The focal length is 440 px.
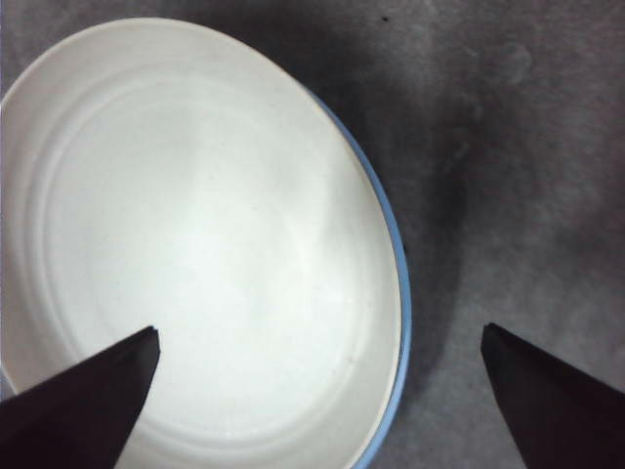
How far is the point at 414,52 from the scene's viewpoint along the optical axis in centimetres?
16.5

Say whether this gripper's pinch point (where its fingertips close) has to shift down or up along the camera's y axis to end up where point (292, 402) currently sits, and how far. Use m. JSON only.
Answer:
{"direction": "down", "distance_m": 0.044}

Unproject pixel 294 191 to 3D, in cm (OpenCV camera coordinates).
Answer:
(-1.1, -1.7, 18.3)

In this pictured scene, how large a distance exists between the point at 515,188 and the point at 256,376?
0.438 ft

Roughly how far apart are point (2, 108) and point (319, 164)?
144 millimetres

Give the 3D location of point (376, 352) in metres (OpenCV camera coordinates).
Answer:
(0.021, 0.045, 0.165)

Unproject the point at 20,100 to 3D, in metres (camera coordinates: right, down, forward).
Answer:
(-0.131, -0.058, 0.192)

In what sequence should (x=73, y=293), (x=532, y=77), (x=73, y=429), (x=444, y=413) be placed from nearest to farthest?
(x=73, y=429) < (x=532, y=77) < (x=444, y=413) < (x=73, y=293)

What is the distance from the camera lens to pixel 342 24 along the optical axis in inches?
6.88

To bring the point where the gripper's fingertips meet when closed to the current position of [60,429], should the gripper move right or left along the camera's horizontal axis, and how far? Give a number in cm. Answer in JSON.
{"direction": "left", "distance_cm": 5.0}

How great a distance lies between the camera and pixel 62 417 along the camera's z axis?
0.274 ft

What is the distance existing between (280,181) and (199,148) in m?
0.04

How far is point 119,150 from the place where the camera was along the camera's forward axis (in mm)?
207

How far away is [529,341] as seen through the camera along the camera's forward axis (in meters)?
0.16

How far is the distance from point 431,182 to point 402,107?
3.0 cm

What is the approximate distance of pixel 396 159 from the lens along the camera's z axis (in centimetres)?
17.1

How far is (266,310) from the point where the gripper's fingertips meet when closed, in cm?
7.6

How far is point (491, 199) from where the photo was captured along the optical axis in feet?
0.52

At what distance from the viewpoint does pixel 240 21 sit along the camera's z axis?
0.19m

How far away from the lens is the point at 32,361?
0.731 ft

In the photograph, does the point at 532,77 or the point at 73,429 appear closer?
the point at 73,429

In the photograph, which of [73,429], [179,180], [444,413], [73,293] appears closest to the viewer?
[73,429]

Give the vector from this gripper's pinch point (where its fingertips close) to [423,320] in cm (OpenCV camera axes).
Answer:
(3.9, 0.5, 4.8)

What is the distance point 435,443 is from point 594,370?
0.06 metres

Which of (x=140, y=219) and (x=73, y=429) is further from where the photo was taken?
(x=140, y=219)

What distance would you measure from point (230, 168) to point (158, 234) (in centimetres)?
5.1

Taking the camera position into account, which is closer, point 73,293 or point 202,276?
point 202,276
